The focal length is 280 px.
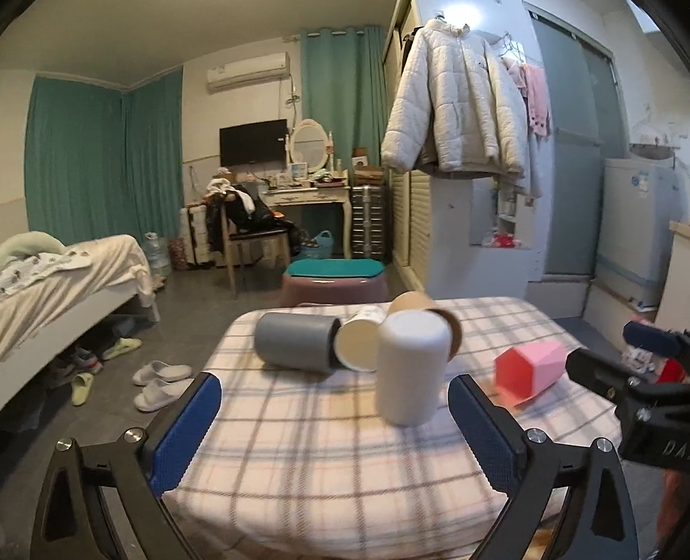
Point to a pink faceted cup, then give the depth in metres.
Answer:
[531, 366], 0.236 metres

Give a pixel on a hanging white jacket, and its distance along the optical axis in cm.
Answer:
[455, 115], 90.7 cm

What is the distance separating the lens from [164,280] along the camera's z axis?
89.33 inches

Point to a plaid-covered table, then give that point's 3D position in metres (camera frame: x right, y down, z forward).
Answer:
[335, 478], at (-0.006, 0.167, 0.196)

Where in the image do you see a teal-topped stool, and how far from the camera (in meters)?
(335, 280), 0.823 meters

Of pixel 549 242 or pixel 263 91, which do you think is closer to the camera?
pixel 549 242

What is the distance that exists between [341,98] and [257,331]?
9.123 feet

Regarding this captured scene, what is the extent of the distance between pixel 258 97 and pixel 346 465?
3124 mm

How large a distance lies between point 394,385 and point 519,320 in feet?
1.110

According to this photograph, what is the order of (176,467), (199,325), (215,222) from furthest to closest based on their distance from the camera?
(215,222), (199,325), (176,467)

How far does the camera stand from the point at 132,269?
129.1cm

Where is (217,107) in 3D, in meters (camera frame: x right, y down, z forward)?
(-1.339, -1.891, 2.413)

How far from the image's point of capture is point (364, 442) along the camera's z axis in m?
0.236

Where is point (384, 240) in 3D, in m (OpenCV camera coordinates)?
(0.351, -0.344, 2.462)

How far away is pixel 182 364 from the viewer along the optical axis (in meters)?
1.144

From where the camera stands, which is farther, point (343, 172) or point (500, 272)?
point (343, 172)

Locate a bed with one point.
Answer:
[55,285]

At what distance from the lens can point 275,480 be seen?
19.1 centimetres

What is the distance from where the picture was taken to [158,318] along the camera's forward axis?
1.551 metres

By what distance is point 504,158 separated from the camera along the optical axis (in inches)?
36.26

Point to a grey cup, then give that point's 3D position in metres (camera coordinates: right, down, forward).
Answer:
(296, 342), at (-0.056, 0.073, 0.319)

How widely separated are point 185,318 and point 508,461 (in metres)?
1.894

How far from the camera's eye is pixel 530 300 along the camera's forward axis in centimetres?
139.7
